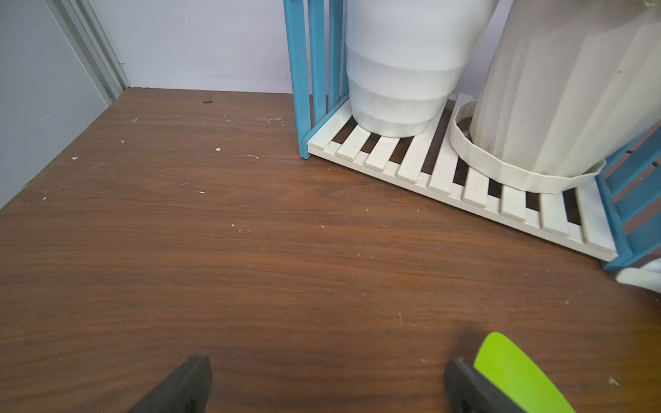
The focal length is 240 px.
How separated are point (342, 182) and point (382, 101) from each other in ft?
0.284

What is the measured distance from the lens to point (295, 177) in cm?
27.6

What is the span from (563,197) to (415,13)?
215 mm

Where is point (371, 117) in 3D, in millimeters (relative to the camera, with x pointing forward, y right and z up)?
(273, 44, 89)

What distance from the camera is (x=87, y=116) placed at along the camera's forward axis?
0.368 m

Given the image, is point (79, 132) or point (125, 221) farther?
point (79, 132)

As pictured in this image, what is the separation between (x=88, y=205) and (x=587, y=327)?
43.4 centimetres

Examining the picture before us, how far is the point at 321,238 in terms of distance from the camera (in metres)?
0.220

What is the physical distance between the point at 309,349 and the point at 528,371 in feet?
0.435

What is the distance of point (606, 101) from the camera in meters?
0.179

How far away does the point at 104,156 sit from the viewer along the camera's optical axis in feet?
0.951

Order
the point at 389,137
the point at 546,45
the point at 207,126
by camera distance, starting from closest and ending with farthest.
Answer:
the point at 546,45 < the point at 389,137 < the point at 207,126

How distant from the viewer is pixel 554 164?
22.1cm

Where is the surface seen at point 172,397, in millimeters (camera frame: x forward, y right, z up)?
(65, -45, -51)

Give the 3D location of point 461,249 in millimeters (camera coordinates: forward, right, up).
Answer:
(221, 118, -37)

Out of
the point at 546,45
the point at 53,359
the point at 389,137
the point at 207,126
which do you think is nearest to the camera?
the point at 53,359

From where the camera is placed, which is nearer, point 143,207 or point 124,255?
point 124,255

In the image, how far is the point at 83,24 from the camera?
338 mm

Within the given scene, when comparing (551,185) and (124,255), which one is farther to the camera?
(551,185)

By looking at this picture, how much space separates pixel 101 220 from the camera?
0.222m

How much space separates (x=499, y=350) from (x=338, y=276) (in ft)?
0.368

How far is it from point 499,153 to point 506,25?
0.314ft

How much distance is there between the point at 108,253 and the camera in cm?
19.9
